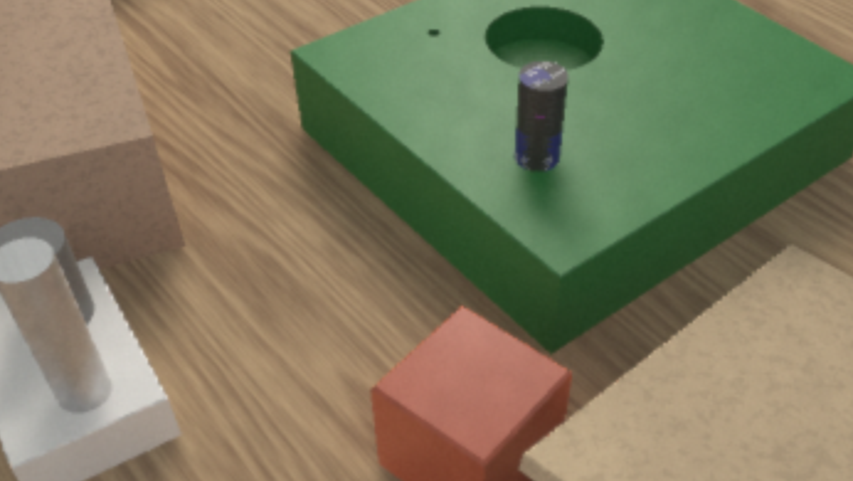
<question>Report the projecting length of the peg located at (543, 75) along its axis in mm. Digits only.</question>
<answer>31</answer>
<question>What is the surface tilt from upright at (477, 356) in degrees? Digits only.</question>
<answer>90</answer>
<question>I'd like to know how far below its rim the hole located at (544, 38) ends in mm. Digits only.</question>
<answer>14</answer>
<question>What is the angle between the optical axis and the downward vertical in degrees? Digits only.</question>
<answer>46</answer>
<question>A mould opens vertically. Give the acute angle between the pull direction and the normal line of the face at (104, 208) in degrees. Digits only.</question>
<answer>90</answer>
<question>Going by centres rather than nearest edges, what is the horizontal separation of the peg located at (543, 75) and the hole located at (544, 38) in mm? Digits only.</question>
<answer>69</answer>
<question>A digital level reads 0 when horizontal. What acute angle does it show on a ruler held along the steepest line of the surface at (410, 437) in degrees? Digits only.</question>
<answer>90</answer>
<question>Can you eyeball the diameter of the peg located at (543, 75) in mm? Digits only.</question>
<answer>15</answer>
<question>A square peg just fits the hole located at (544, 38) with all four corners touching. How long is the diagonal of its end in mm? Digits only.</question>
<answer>44</answer>
